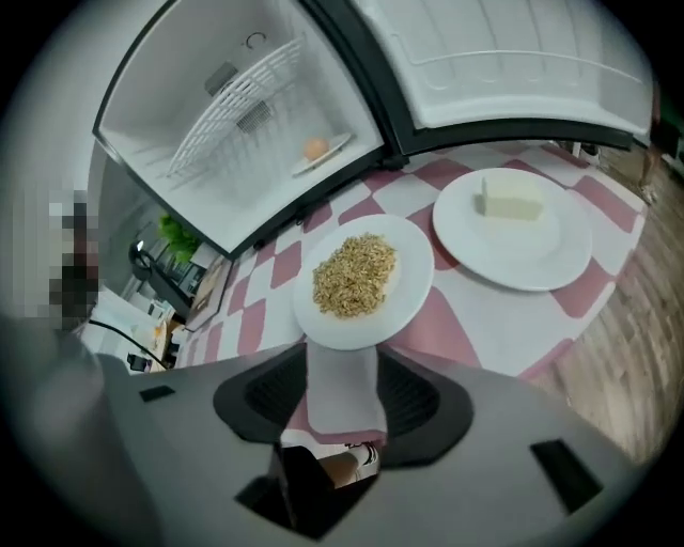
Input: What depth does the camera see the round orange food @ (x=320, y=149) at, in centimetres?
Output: The z-distance from the camera to the round orange food @ (x=320, y=149) is 29.4 centimetres.
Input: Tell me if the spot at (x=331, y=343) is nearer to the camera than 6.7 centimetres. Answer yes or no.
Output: no
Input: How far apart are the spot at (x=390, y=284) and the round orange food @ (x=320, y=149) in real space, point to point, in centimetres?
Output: The segment joining the spot at (x=390, y=284) and the round orange food @ (x=320, y=149) has a length of 32.3 centimetres.
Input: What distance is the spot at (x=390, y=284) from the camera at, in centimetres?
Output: The camera sees the spot at (x=390, y=284) at a depth of 13.9 centimetres.
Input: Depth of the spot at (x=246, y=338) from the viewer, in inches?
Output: The camera sees the spot at (x=246, y=338) at a depth of 8.3 inches.
